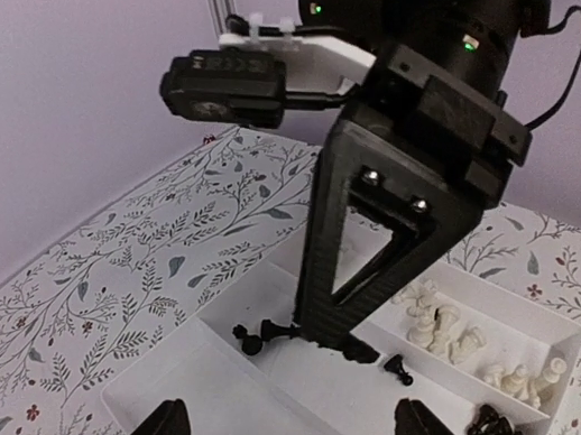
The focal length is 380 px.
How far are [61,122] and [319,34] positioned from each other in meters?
0.461

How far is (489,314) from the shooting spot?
0.281 m

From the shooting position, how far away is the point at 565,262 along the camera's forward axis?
0.310 meters

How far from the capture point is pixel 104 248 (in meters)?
0.441

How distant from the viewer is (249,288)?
0.328 m

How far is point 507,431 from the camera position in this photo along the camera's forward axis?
0.196 m

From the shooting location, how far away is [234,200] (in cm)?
47.6

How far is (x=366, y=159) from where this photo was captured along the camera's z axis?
0.129m

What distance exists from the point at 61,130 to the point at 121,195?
14.9 cm

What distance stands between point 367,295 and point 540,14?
17.1 cm

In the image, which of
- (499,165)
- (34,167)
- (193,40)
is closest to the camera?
(499,165)

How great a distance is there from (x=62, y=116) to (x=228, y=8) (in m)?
0.322

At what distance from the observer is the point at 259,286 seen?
0.336 m

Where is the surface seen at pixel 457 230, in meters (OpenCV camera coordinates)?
(0.061, 0.005, 0.132)

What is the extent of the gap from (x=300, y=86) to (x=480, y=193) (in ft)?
0.296

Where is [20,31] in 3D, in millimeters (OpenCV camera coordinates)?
(-346, -241, 368)

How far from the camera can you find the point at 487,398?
216 mm

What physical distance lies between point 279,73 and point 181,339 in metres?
0.228

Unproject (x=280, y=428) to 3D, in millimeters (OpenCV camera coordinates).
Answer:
(-7, 149, 241)

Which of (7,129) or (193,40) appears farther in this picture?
(193,40)

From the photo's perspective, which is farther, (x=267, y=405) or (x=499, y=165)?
(x=267, y=405)

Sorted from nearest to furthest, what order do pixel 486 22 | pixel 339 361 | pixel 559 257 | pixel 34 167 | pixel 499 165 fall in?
pixel 499 165
pixel 486 22
pixel 339 361
pixel 559 257
pixel 34 167

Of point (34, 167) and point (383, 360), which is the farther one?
point (34, 167)
